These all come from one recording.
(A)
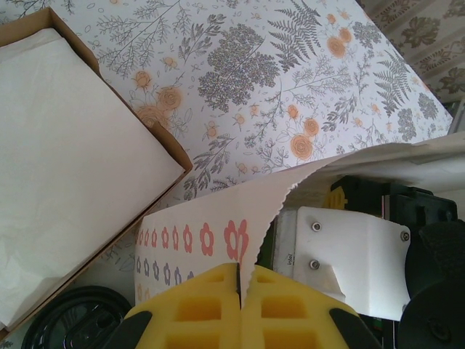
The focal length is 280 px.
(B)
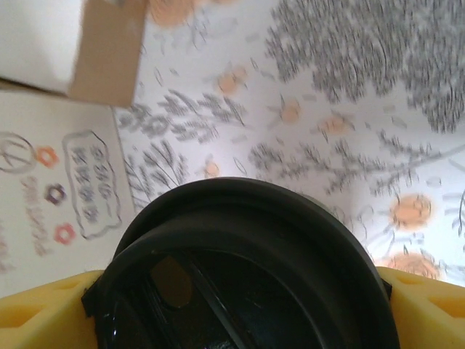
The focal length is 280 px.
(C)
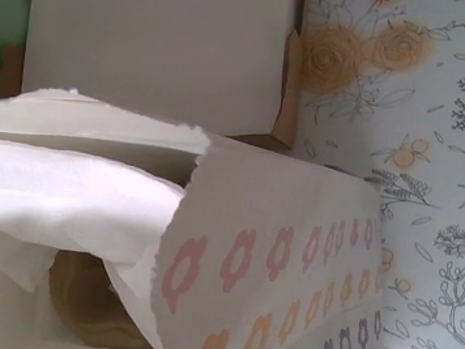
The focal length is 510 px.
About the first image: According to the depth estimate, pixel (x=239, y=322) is 6.0 cm from the camera.
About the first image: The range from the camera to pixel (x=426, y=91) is 59.3 cm.
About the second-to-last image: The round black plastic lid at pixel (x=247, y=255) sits 6.5 cm from the camera.
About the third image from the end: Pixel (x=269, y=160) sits 40.1 cm from the camera.
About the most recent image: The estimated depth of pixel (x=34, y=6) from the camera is 36.4 cm.
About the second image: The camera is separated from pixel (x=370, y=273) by 6.8 cm.
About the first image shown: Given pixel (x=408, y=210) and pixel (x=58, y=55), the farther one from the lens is pixel (x=58, y=55).
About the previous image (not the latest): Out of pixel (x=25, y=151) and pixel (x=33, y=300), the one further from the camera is pixel (x=25, y=151).
